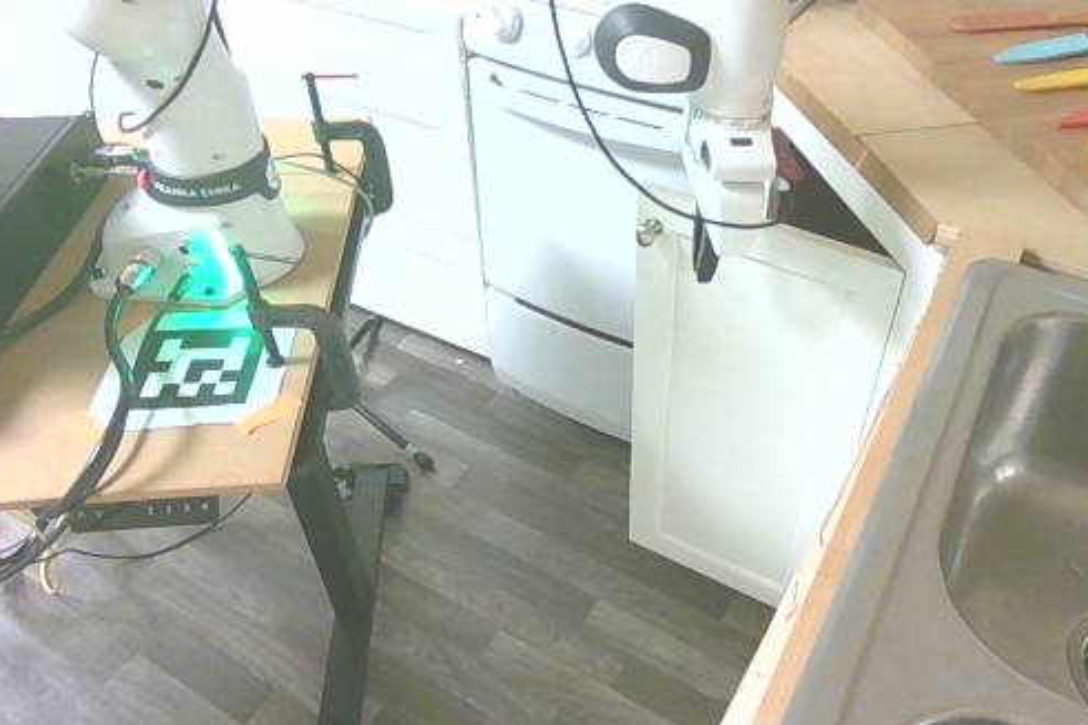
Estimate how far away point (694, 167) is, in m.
0.939
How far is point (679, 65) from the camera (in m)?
0.782
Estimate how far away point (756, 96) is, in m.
0.818
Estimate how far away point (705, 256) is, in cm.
95.4
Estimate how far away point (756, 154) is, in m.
0.816
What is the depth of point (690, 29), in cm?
76.9
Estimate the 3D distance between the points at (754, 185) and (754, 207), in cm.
2.1
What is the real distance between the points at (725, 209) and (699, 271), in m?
0.161
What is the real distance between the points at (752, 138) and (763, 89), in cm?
4.6
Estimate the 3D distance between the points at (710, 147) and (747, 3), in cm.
13.4
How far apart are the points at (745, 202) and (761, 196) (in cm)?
1.6
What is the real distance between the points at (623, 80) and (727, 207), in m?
0.152
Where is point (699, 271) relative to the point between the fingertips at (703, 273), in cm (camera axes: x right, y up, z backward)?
-0.6, 0.2, 1.8
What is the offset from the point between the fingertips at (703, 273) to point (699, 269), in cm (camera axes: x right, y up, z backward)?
-0.6, 0.5, 2.1
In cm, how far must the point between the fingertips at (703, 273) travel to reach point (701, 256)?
4.2
